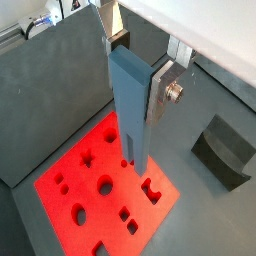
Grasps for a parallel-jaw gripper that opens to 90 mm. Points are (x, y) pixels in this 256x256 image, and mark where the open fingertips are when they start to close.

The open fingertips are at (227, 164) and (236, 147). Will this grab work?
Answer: No

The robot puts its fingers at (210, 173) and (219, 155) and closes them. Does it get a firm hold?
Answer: Yes

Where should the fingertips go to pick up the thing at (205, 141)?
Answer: [[217, 179], [228, 161]]

